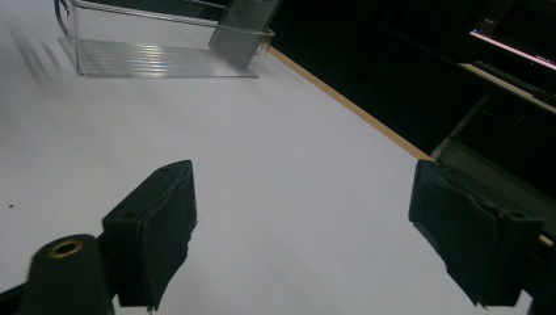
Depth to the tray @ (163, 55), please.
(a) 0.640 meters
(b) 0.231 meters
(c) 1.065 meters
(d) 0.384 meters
(d)
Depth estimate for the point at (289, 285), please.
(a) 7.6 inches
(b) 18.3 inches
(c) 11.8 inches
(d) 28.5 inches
(a)
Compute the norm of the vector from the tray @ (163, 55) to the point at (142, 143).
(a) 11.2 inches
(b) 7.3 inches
(b)
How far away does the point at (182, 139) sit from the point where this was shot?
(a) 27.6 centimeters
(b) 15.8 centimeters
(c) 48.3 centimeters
(a)
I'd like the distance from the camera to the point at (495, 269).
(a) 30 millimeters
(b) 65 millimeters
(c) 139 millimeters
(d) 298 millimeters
(b)
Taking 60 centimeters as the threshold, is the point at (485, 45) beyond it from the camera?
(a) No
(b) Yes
(b)
